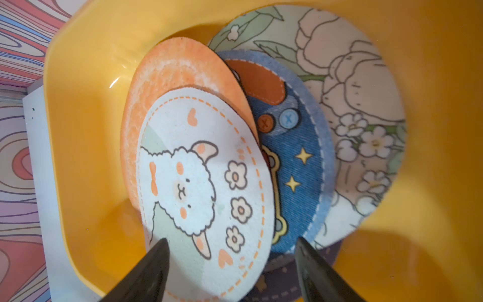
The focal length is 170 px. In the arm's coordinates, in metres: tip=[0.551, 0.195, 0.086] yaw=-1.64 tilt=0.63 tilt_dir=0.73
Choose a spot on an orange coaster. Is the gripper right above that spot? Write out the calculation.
Orange coaster: at (180, 63)
Spot straight below the gripper: (254, 226)
Error right in the picture ≈ -0.075 m
Error up in the picture ≈ 0.121 m
Picture right, in the arm's axes = (cos(yaw), sin(yaw)) = (cos(-1.64), sin(-1.64)) = (-0.069, -0.998)
Picture up, in the arm's axes = (-sin(yaw), cos(yaw)) = (0.998, -0.069)
Move = error right * picture right + error up * picture up = -0.075 * (-0.069, -0.998) + 0.121 * (0.998, -0.069) = (0.126, 0.067) m
Goal = tip + move = (0.551, 0.195) + (0.126, 0.067) = (0.677, 0.262) m
Distance to move = sqrt(0.126^2 + 0.067^2) = 0.143 m
Lined up (within 0.02 m)? 0.143 >= 0.02, so no
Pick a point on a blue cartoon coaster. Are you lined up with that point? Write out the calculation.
Blue cartoon coaster: at (297, 147)
Spot straight below the gripper: (254, 226)
Error right in the picture ≈ 0.025 m
Error up in the picture ≈ 0.052 m
Picture right, in the arm's axes = (cos(yaw), sin(yaw)) = (cos(-1.64), sin(-1.64)) = (-0.069, -0.998)
Picture up, in the arm's axes = (-sin(yaw), cos(yaw)) = (0.998, -0.069)
Move = error right * picture right + error up * picture up = 0.025 * (-0.069, -0.998) + 0.052 * (0.998, -0.069) = (0.050, -0.029) m
Goal = tip + move = (0.551, 0.195) + (0.050, -0.029) = (0.601, 0.166) m
Distance to move = sqrt(0.050^2 + (-0.029)^2) = 0.058 m
Lined up (within 0.02 m)? 0.058 >= 0.02, so no
